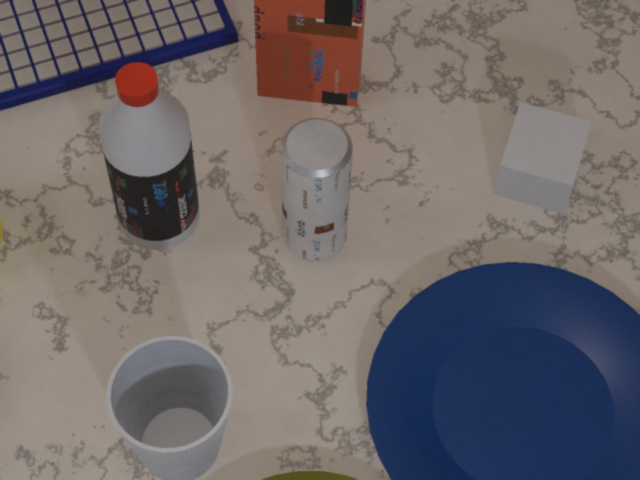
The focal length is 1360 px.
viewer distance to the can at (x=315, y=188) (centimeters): 100.8
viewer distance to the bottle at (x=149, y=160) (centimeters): 99.8
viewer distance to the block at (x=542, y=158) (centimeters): 111.0
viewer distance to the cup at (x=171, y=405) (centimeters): 103.6
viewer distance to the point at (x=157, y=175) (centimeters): 101.6
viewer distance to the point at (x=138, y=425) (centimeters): 101.4
